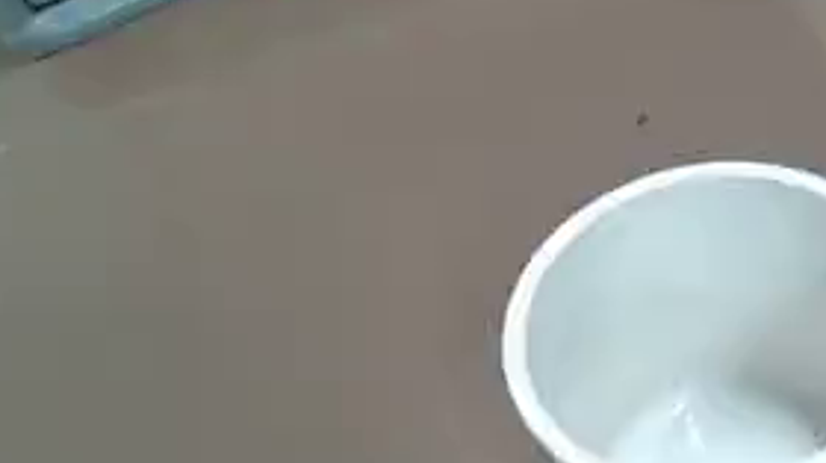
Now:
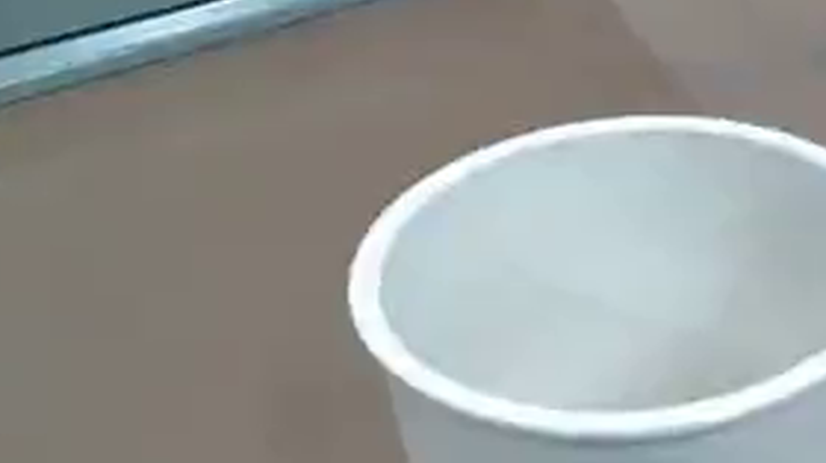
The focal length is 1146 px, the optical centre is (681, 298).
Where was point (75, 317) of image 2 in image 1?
[273, 236]
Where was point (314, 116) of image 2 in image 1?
[447, 10]
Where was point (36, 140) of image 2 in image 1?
[211, 38]
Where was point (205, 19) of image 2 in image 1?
out of view
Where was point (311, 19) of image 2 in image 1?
out of view
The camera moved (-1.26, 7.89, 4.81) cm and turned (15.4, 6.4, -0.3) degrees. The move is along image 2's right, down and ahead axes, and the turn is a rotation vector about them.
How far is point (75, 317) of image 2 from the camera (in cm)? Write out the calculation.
In image 1: (273, 236)
Lens distortion: small
Without the rotation = (273, 236) rotated by (-15.4, -6.4, 0.3) degrees = (110, 550)
Parallax in y = 550 − 317 = 233 px
Pixels from centre = 550 − 298 = 252 px
Depth = (focal length × move down − pixels from centre × move ahead) ÷ parallax = (1146 × 7.89 − 252 × 4.81) ÷ 233 = (9041.94 − 1212.12) ÷ 233 = 7829.82 ÷ 233 = 33.6 cm
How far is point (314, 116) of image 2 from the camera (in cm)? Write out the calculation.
In image 1: (447, 10)
Lens distortion: small
Without the rotation = (447, 10) rotated by (-15.4, -6.4, 0.3) degrees = (319, 319)
Parallax in y = 319 − 116 = 203 px
Pixels from centre = 319 − 298 = 21 px
Depth = (focal length × move down − pixels from centre × move ahead) ÷ parallax = (1146 × 7.89 − 21 × 4.81) ÷ 203 = (9041.94 − 101.01) ÷ 203 = 8940.93 ÷ 203 = 44.0 cm
